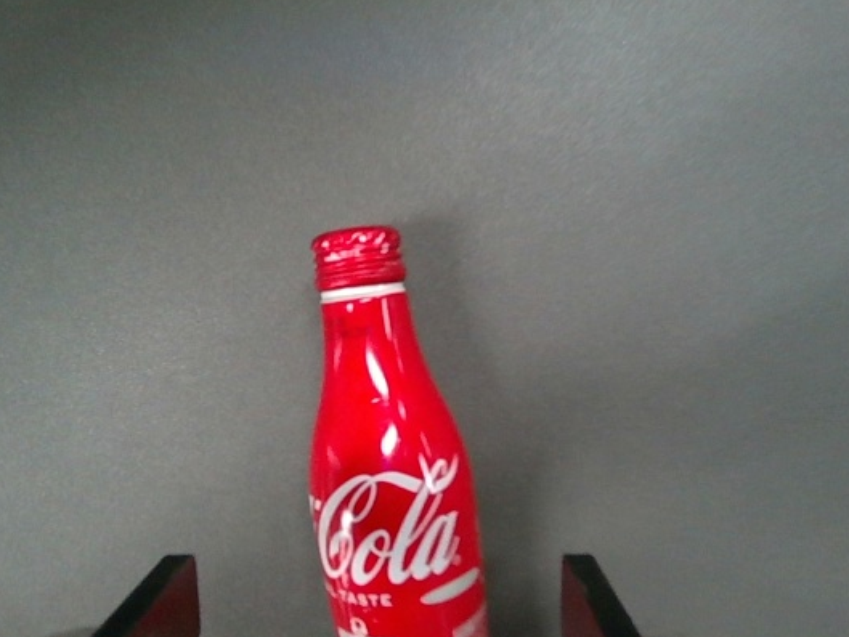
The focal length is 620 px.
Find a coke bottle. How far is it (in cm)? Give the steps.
Pixel: (390, 555)
Endpoints: (311, 498), (472, 476)
Size in the image = √((472 − 311)² + (498 − 476)²) = 162 px
Actual size ≈ 4.9 cm
Distance = focal length × actual size / size in the image = 620 × 4.9 / 162 = 18.8 cm
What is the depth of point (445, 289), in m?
0.217
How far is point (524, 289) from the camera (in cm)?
21.5
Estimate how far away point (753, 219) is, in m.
0.207
